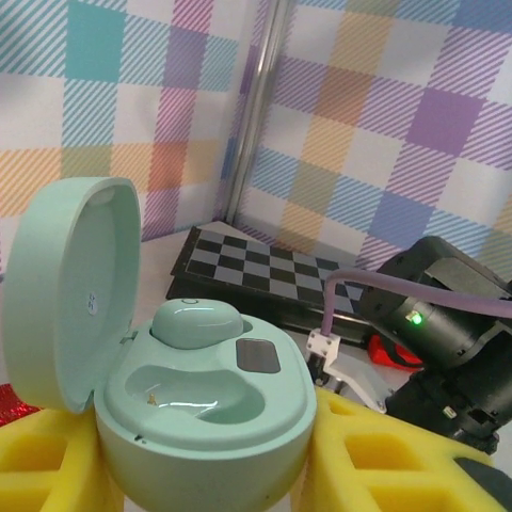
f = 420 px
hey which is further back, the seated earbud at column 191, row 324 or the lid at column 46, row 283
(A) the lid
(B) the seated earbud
(B) the seated earbud

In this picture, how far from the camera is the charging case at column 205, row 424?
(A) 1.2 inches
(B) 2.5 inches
(B) 2.5 inches

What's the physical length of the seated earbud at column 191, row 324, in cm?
2.0 centimeters

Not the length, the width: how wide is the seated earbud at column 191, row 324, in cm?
1.1 centimeters

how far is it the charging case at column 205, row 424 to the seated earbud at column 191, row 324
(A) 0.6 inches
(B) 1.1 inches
(B) 1.1 inches

